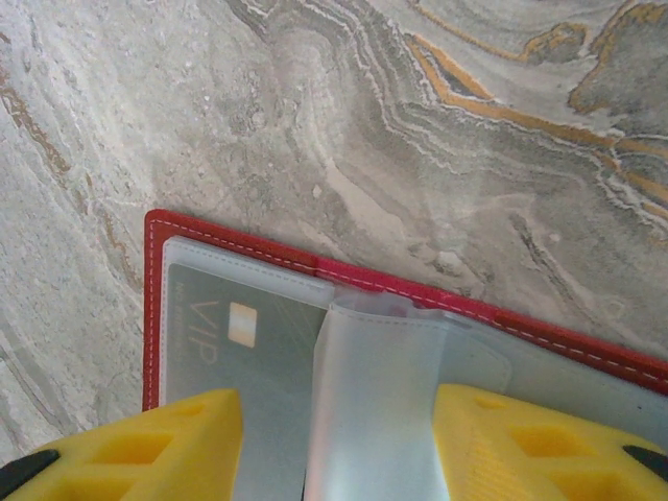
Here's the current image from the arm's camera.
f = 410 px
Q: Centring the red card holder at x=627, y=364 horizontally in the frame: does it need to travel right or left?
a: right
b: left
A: b
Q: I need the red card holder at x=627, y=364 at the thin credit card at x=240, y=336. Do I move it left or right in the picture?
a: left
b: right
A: a
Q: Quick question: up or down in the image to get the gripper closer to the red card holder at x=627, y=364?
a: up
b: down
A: a
